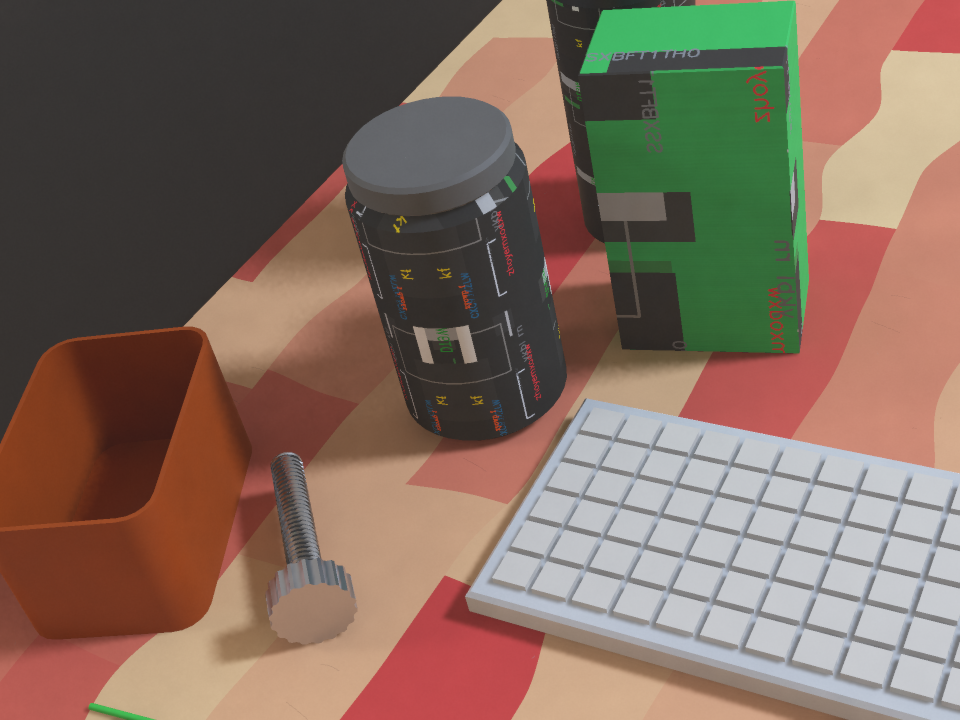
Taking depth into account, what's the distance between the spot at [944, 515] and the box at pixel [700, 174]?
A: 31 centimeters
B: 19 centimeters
B
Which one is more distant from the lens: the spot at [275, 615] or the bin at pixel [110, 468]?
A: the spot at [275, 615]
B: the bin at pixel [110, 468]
B
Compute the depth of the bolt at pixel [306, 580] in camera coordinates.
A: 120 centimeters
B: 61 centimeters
B
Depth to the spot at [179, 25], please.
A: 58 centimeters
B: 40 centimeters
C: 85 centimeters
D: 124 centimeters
D
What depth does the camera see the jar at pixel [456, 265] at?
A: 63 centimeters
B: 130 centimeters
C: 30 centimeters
A
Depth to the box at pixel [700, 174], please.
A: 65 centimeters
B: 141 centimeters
A
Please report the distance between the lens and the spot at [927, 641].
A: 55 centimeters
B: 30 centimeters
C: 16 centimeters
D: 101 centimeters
A
